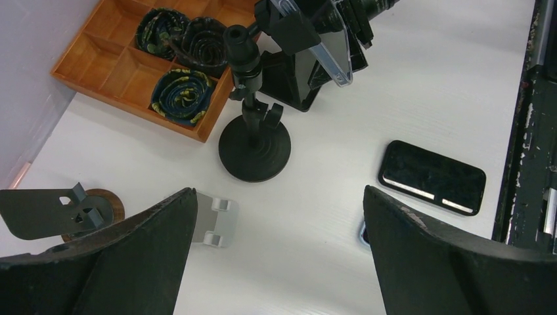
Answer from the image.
Query: To set a sponge in the opposite half of the image from the phone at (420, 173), should the robot put it in the left or right half?
Result: Left.
Query: If I poke the phone on its right side, will it slide toward the centre of the photo?
Result: Yes.
